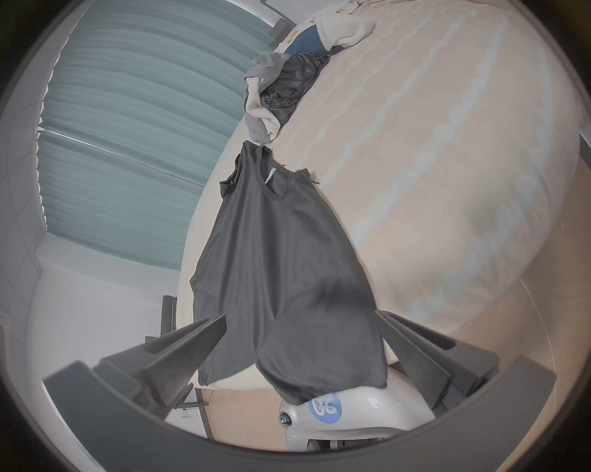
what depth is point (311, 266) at 15.3 centimeters
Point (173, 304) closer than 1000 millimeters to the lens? no
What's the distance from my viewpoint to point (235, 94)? 108.7 centimeters
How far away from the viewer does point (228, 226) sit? 38.1 centimeters
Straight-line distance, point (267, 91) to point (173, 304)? 275.1 centimeters
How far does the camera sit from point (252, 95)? 27.5 centimeters
